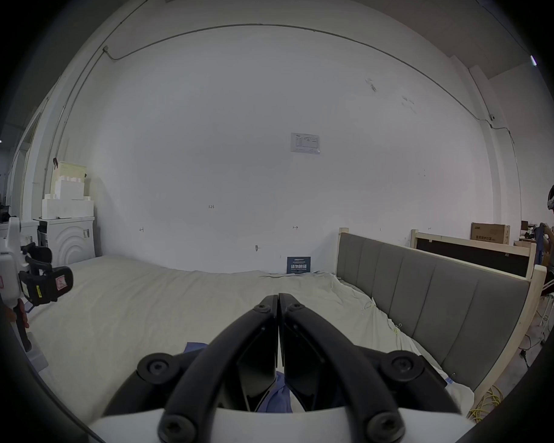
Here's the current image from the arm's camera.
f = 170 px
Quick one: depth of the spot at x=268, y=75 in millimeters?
It's about 1149 mm away.
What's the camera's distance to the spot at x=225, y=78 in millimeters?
I'd say 1122 mm.
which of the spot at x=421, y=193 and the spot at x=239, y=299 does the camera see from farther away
The spot at x=421, y=193, I'd say.
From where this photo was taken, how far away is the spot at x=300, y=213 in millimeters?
Roughly 1234 mm.
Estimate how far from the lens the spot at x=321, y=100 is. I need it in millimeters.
Maybe 1199 mm.
